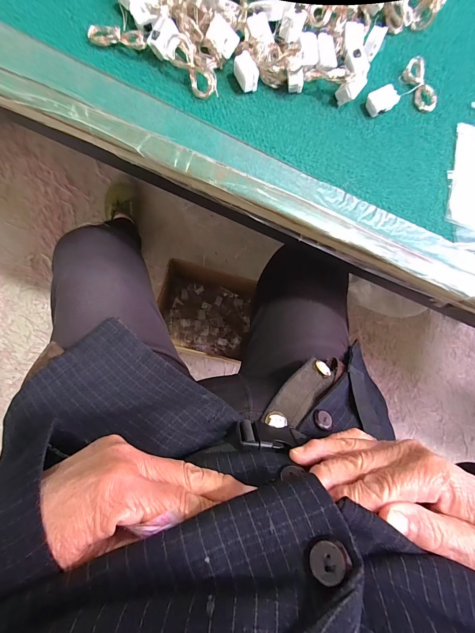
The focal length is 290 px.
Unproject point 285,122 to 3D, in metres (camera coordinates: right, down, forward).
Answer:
(0.047, -0.191, 0.288)

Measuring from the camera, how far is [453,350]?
3.120ft

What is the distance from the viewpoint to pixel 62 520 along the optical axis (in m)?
0.151

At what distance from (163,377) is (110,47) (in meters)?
0.320

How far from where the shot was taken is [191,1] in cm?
26.3

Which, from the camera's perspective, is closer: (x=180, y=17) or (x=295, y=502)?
(x=295, y=502)

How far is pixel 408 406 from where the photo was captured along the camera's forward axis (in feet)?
2.953

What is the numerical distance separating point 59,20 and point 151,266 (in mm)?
580

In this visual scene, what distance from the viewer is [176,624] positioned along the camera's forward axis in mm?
113

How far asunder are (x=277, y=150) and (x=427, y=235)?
0.573 feet

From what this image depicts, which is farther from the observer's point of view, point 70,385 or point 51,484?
point 70,385

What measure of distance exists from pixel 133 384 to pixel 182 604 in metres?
0.216

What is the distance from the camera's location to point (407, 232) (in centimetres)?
29.6

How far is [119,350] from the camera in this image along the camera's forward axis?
0.332 metres

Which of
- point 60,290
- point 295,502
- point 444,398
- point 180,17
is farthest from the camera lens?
point 444,398

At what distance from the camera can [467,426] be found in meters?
0.927

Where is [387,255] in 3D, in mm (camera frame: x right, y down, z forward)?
(150, -61, 293)

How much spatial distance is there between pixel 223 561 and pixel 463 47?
0.527 metres

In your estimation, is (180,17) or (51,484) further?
(180,17)

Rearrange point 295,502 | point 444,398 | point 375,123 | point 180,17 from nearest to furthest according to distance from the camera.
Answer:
point 295,502 → point 180,17 → point 375,123 → point 444,398

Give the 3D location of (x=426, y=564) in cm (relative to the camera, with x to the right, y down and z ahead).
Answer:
(10.0, 13.2, 15.6)

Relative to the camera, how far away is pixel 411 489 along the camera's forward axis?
0.599ft

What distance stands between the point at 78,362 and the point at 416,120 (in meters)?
0.446
